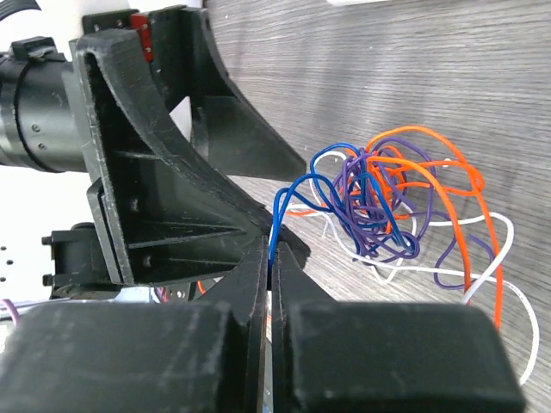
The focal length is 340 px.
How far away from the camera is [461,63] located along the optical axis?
17.8 centimetres

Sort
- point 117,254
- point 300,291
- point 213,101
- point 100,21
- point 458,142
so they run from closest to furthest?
point 300,291
point 100,21
point 117,254
point 458,142
point 213,101

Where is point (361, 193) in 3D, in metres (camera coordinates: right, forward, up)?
(0.040, 0.158, 0.006)

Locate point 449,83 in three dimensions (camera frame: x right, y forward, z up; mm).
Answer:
(95, 183, 67)

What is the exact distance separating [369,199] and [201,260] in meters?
0.09

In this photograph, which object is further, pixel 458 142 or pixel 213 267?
pixel 458 142

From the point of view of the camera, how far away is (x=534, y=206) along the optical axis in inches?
6.01

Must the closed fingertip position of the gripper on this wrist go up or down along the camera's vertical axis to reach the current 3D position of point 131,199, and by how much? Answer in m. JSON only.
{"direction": "up", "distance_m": 0.021}

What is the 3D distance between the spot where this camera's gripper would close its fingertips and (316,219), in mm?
116

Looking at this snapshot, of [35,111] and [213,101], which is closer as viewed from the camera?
[35,111]

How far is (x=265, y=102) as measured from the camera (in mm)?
314

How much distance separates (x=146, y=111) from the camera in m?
0.11

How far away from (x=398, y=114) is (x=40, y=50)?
0.19 metres

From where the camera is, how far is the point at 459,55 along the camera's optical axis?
0.587 ft

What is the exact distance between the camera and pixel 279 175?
0.23 meters

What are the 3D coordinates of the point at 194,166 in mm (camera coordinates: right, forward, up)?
(-31, 126, 15)

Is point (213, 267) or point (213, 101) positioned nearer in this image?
point (213, 267)

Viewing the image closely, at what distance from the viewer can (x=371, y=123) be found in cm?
22.2

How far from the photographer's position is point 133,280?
145mm

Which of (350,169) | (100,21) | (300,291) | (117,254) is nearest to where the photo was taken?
(300,291)

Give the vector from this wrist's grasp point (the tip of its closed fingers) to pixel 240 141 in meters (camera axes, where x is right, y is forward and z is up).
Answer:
(-0.021, 0.073, 0.061)

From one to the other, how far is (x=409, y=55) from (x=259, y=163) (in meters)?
0.11

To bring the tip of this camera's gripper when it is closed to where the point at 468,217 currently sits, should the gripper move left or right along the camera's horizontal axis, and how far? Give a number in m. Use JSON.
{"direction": "right", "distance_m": 0.103}

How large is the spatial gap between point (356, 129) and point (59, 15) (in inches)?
6.95

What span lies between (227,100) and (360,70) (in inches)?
3.70

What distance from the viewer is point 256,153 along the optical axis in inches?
8.92

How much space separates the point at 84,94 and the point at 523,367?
211mm
